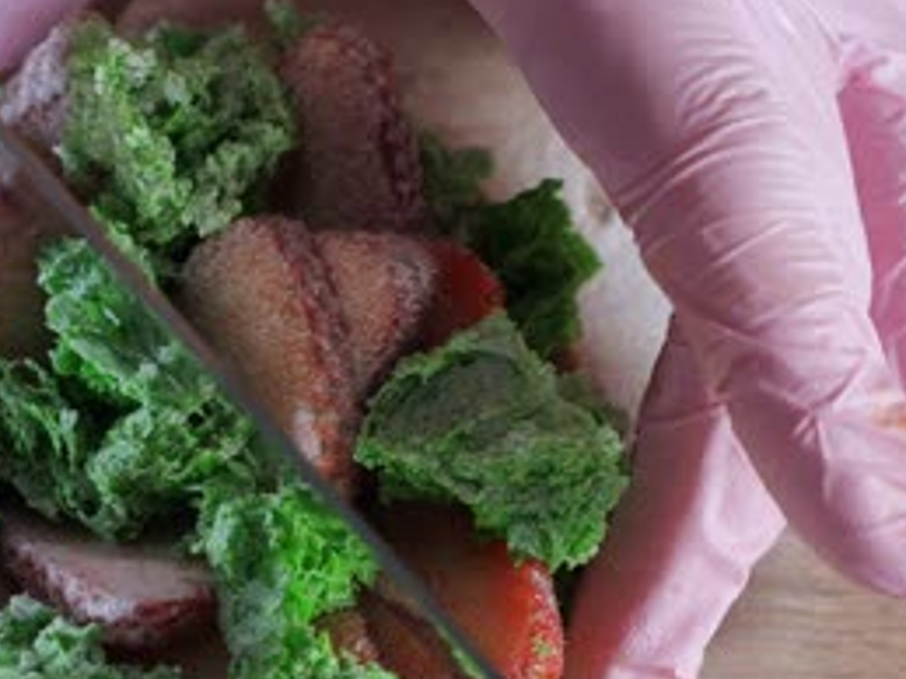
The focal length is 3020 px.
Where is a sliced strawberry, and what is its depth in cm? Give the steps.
Position in the image: (281, 330)
Edges: (229, 229), (351, 481)
Apparent size = sqrt((351 - 229)^2 + (481 - 229)^2) = 280 px
Actual size: about 4.0 cm
Distance = focal length * actual size / apparent size = 3020 * 4.0 / 280 = 43.1 cm
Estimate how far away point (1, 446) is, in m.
0.434
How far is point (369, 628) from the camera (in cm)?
42.5
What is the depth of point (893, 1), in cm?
49.5
